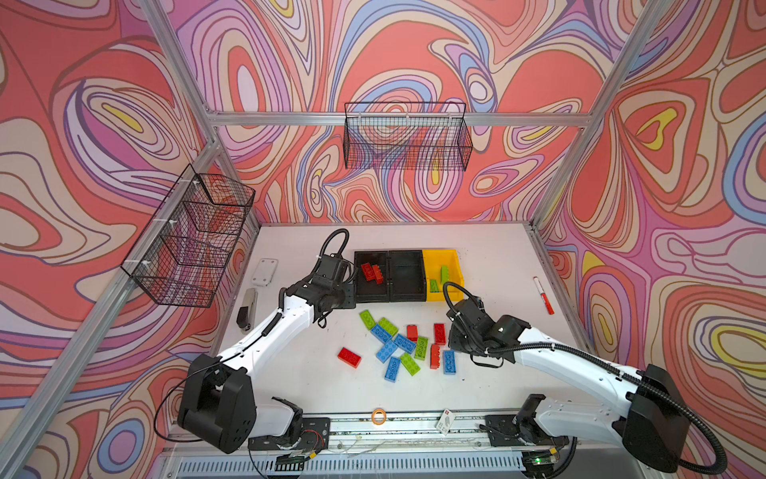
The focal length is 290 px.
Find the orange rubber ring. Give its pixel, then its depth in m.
(378, 410), 0.772 m
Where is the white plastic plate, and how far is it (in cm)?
(266, 269), 107.3 cm
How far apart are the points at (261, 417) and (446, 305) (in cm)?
41.9
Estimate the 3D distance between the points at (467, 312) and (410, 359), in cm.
31.8
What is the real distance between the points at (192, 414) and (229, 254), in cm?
39.1
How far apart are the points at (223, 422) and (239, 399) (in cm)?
4.0
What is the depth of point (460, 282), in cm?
97.1
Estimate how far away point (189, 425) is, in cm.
42.4
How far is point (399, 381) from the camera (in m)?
0.837
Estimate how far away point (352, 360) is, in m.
0.857
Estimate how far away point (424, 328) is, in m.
0.933
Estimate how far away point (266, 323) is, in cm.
50.7
